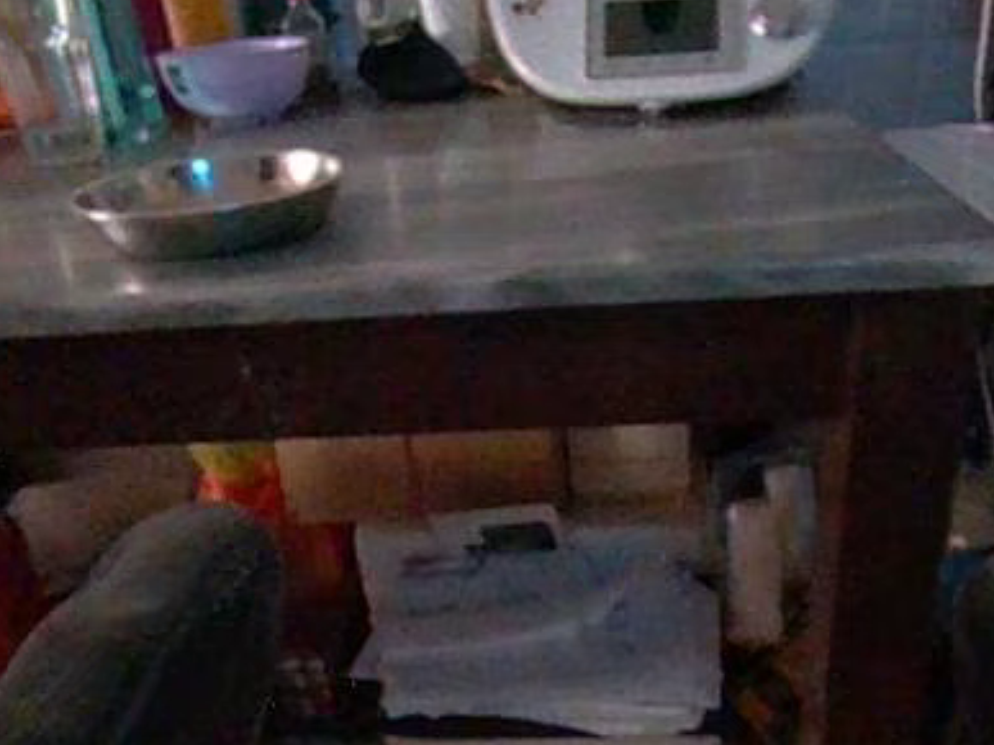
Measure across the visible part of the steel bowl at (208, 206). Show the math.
Actual size ≈ 13.1 cm
Opposite edges: (82, 217), (333, 196)
Size in the image = √((333 − 82)² + (217 − 196)²) = 252 px
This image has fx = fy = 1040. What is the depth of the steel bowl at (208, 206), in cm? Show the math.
Depth = focal length × actual size ÷ size in the image = 1040 × 13.1 ÷ 252 = 54.1 cm
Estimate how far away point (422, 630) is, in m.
0.987
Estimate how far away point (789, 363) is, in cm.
52.4
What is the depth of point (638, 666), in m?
0.939
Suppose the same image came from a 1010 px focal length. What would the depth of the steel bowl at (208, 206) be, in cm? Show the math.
Depth = focal length × actual size ÷ size in the image = 1010 × 13.1 ÷ 252 = 52.5 cm
